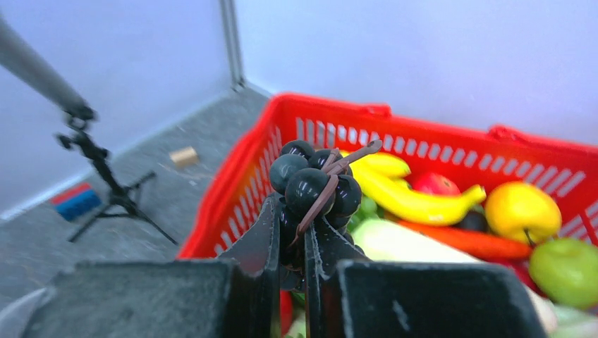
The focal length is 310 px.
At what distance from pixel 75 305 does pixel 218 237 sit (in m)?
0.28

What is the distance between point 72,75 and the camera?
1.969 ft

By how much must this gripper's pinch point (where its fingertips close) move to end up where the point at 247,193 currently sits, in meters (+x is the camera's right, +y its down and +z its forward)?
(-0.056, 0.011, 0.207)

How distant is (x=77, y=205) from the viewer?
556mm

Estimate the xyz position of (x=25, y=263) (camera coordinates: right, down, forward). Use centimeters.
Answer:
(-45.5, 15.5, 50.5)

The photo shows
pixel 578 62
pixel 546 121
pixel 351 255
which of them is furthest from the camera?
pixel 546 121

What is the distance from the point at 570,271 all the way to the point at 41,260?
29.23 inches

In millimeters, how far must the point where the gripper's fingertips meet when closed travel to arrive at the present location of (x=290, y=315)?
217

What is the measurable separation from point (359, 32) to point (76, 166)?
0.69 meters

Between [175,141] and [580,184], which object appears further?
[175,141]

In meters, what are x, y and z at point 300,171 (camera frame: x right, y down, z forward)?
(0.001, 0.000, 0.114)

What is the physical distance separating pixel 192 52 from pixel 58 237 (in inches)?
20.04

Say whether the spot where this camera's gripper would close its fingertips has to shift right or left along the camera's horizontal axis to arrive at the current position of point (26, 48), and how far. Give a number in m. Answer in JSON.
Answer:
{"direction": "left", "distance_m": 0.284}

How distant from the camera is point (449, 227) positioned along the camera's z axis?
0.40 m

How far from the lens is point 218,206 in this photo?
0.30m

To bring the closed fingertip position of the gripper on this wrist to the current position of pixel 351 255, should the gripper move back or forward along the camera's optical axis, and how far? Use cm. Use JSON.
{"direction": "back", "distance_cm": 7.0}

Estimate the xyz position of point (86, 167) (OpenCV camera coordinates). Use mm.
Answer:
(-456, -5, 653)

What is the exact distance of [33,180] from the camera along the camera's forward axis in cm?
64.5

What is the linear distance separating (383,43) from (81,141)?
521 millimetres

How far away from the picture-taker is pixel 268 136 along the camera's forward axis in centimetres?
39.5

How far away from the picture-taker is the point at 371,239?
307mm

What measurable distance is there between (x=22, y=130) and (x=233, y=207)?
0.55 metres

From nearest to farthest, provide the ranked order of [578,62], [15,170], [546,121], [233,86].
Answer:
1. [578,62]
2. [546,121]
3. [15,170]
4. [233,86]

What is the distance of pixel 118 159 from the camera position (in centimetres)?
66.8

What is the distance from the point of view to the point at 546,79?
429mm

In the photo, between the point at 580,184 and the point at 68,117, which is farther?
the point at 68,117
